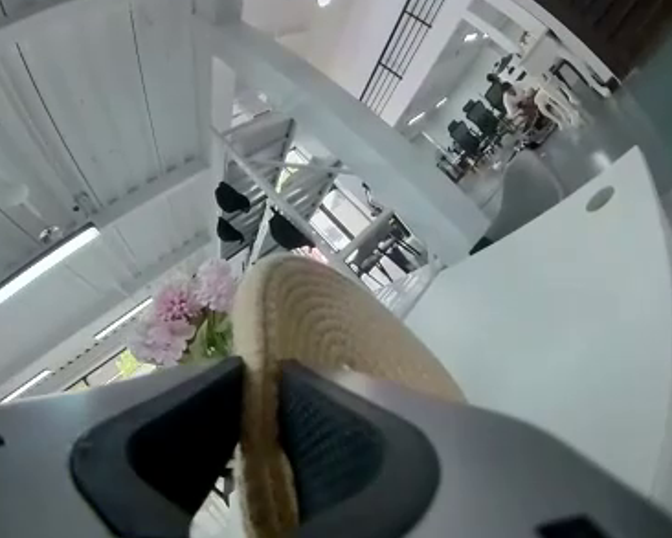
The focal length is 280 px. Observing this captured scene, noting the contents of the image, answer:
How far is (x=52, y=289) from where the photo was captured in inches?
83.76

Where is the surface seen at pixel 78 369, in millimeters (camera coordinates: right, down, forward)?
(-4497, 2087, 3597)

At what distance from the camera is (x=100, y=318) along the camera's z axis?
10.262 feet

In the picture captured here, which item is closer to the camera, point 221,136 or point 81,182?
point 221,136

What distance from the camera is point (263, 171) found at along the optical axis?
178.9 cm

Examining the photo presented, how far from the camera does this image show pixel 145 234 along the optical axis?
114.03 inches

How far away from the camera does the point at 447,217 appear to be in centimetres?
124.7

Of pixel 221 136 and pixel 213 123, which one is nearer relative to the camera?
pixel 221 136

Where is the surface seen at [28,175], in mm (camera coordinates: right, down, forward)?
(-2098, -590, 1091)

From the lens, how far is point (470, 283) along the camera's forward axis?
63.9cm

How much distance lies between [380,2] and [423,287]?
6.46m

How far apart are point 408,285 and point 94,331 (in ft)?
14.78

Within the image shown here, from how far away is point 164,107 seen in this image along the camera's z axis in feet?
5.54

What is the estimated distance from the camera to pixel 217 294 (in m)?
0.26

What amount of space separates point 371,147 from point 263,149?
2.407ft

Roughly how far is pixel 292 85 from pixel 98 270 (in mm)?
3215

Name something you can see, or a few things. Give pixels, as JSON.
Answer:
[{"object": "lid", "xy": [336, 313]}]

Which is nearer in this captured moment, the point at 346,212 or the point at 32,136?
the point at 32,136
